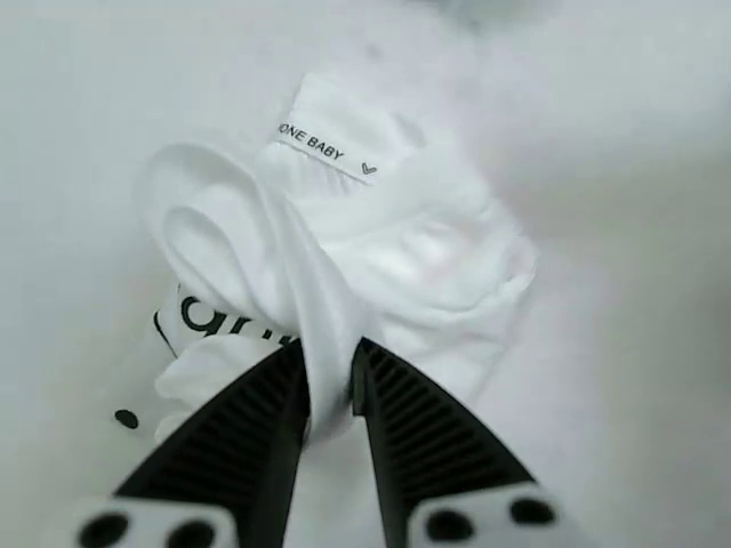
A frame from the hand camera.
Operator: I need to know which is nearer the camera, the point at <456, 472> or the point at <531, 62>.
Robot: The point at <456, 472>.
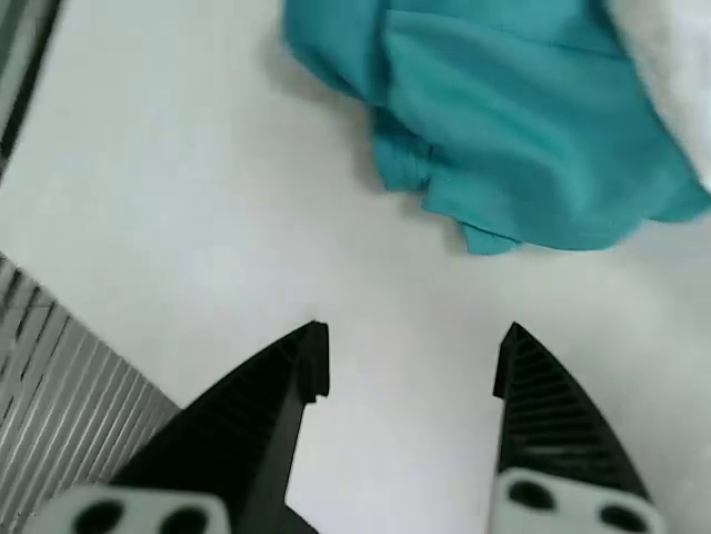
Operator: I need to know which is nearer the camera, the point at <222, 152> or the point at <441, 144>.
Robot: The point at <441, 144>.
